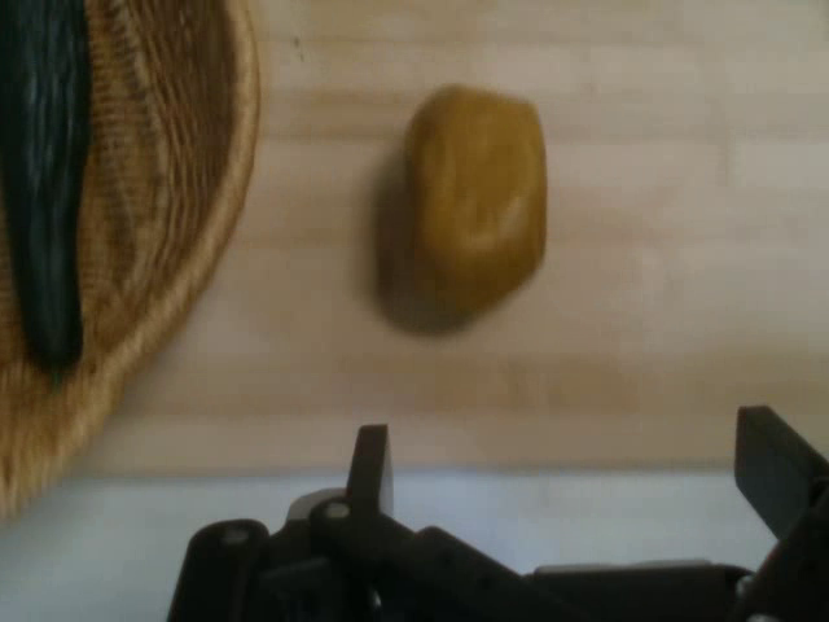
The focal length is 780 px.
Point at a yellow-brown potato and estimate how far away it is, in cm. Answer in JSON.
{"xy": [476, 167], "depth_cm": 29.4}
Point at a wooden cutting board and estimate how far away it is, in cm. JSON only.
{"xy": [675, 307], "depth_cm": 33.7}
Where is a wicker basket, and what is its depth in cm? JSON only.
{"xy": [174, 61], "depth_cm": 32.9}
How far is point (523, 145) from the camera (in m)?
0.298
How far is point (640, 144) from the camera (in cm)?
35.6
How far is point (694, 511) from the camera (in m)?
0.316
